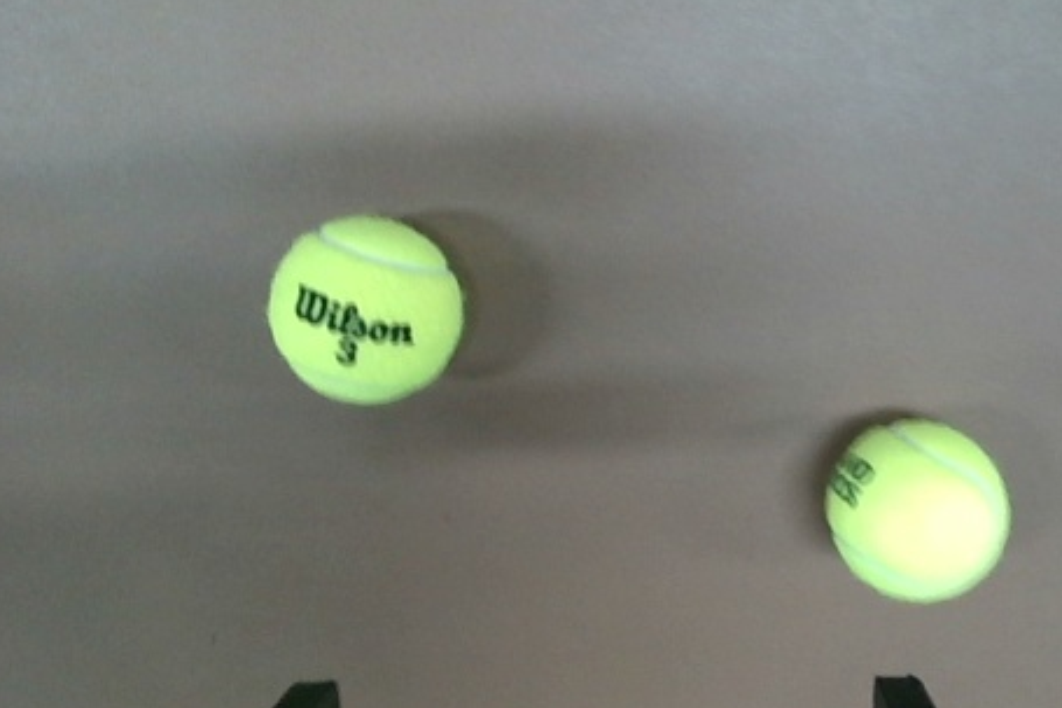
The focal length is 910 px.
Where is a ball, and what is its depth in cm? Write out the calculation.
Position in the image: (365, 293)
Edges: (269, 309), (463, 309)
Span in pixels = 463 - 269 = 194 px
Actual span ~ 6.6 cm
Depth = focal length * actual span / span in pixels = 910 * 6.6 / 194 = 31.0 cm
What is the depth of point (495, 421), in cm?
38.2
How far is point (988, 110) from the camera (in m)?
0.341
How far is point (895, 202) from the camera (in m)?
0.352
